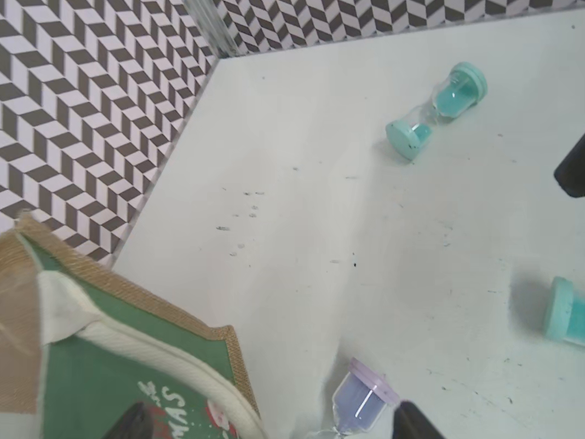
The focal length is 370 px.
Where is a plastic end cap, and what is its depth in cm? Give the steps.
Position in the image: (558, 314)
Endpoints: (552, 340), (566, 279)
Size in the image = sqrt((566 - 552)^2 + (340 - 279)^2) = 63 px
Physical size ≈ 4.1 cm
Distance from the camera = focal length * physical size / size in the image = 370 * 4.1 / 63 = 24.1 cm
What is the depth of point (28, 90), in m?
0.450
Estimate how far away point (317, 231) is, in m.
0.394
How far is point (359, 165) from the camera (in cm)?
41.3
